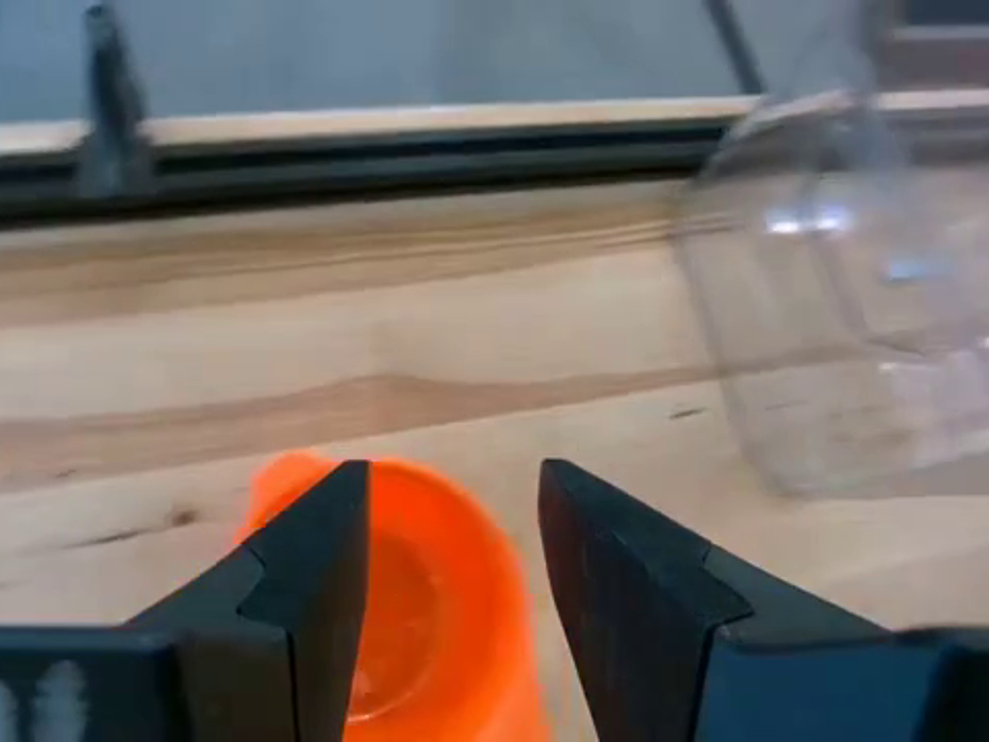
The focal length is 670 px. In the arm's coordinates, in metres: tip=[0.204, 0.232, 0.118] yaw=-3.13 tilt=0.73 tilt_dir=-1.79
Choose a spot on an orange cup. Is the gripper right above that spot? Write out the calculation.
Orange cup: pixel (446, 683)
Where the gripper would land: (357, 562)
Gap right in the image ≈ 0.031 m
Gap up in the image ≈ -0.038 m
Image right, in the arm's axes = (cos(yaw), sin(yaw)) = (cos(-3.13), sin(-3.13)) = (-1.000, -0.012)
Image up, in the arm's axes = (-sin(yaw), cos(yaw)) = (0.012, -1.000)
Move = gap right · image right + gap up · image up = 0.031 · (-1.000, -0.012) + (-0.038) · (0.012, -1.000) = (-0.031, 0.038) m
Target = tip + move = (0.204, 0.232) + (-0.031, 0.038) = (0.173, 0.270) m
Length of the move = √((-0.031)² + 0.038²) = 0.049 m
Lined up (within 0.02 m)? 0.049 ≥ 0.02, so no
